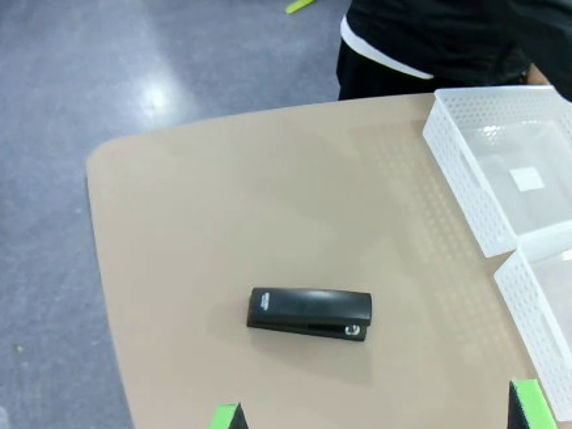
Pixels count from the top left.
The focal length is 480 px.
Estimate the physical length of the black stapler from the picture. Measure in centimeters.
Maybe 11.3 centimetres.
Distance of the black stapler from the lens (centimeters)?
The camera is 42.7 centimetres from the black stapler.
